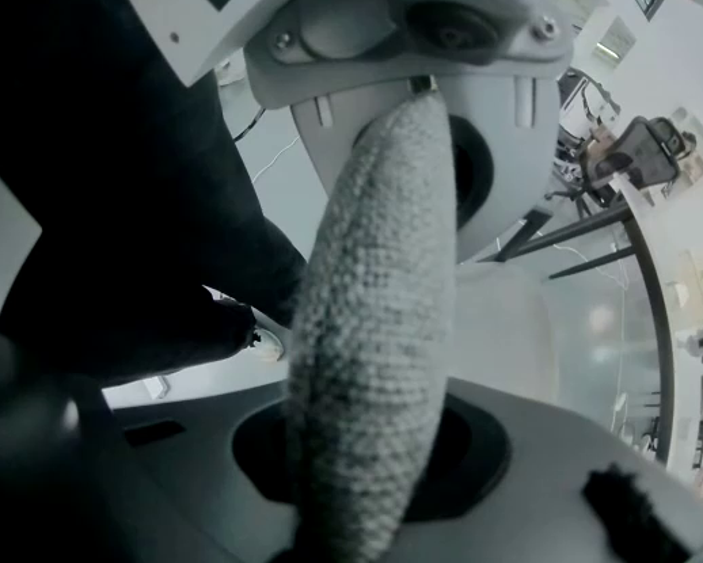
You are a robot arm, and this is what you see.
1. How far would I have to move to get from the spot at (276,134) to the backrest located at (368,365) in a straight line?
~60.5 in
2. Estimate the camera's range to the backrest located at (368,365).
~2.1 in
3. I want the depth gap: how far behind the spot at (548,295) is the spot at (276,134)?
~8.9 in
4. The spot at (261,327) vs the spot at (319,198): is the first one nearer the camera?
Yes
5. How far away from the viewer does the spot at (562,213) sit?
~44.3 in
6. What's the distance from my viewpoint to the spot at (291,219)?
~38.5 in
